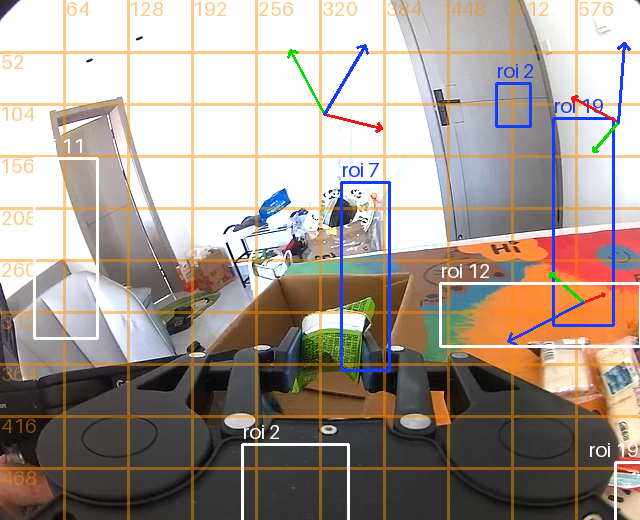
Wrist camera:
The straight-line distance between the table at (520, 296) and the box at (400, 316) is 0.23 m.
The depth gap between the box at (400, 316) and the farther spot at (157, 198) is 2.13 m.
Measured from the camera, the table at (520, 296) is 0.34 m away.
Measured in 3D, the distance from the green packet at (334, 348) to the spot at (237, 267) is 2.32 m.
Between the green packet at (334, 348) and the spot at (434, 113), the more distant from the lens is the spot at (434, 113).
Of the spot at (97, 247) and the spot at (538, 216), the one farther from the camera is the spot at (97, 247).
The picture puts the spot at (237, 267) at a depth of 2.33 m.
